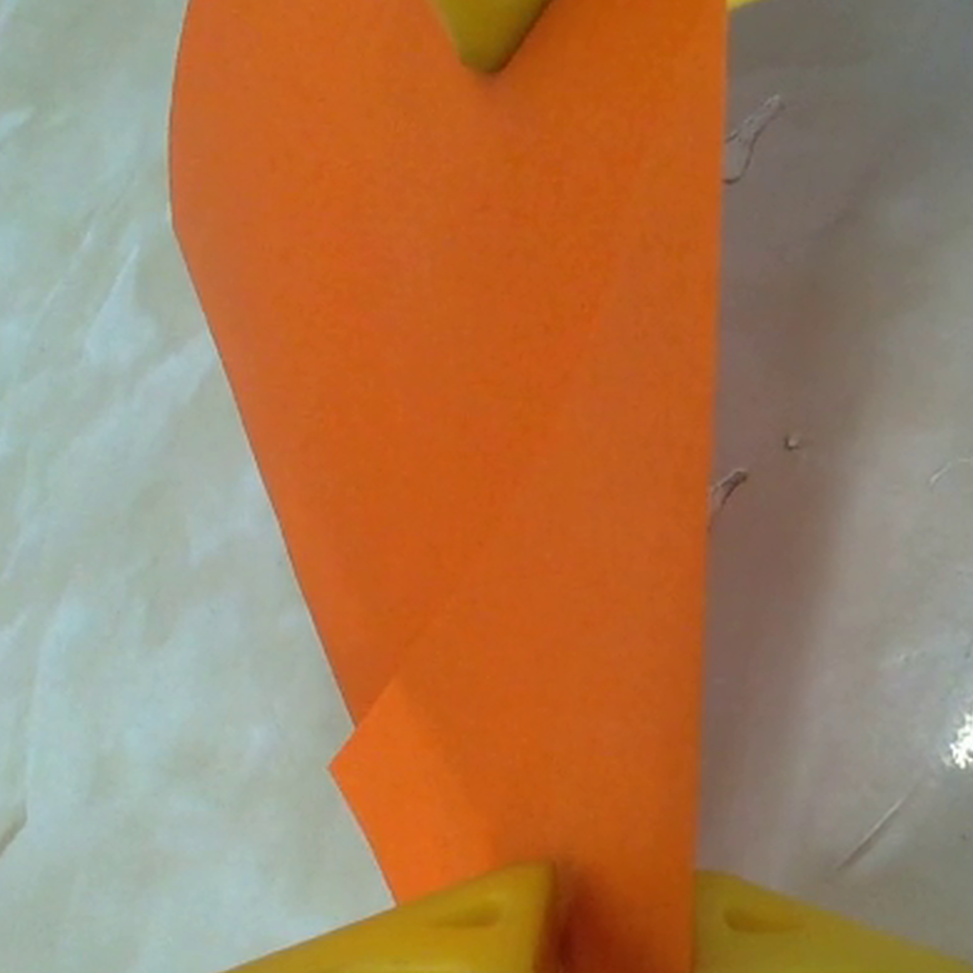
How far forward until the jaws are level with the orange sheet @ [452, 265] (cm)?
4.3 cm or so.
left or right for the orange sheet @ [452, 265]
From what I can see, left.
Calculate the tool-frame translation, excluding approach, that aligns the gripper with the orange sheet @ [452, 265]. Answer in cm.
Shift 1.8 cm to the left and 5.3 cm up.
